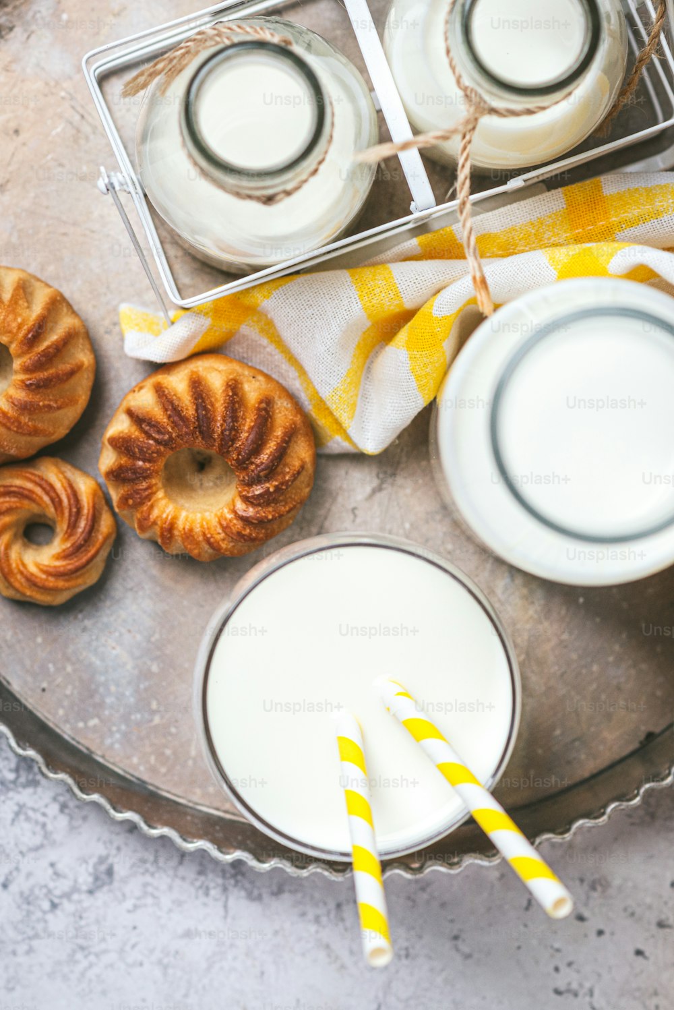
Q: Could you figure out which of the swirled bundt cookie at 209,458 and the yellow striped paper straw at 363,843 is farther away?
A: The swirled bundt cookie is further.
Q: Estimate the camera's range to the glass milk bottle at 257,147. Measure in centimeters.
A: 32.0 cm from the camera.
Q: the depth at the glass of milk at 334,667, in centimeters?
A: 36.6 cm or so.
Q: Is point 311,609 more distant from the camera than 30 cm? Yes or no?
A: yes
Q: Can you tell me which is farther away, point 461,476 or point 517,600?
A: Point 517,600 is the more distant one.
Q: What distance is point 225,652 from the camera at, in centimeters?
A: Looks like 36.7 cm.
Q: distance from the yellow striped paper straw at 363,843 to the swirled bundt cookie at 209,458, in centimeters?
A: Roughly 13.9 cm in a straight line.
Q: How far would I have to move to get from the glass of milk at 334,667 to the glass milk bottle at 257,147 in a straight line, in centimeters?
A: That's roughly 14.2 cm.
